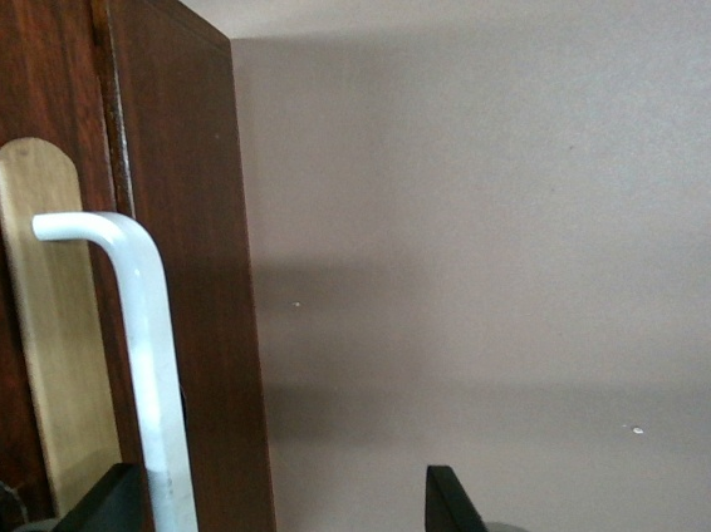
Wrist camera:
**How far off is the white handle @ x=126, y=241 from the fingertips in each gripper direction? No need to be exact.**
Approximately 2 in to the left, 3 in up and 1 in back.

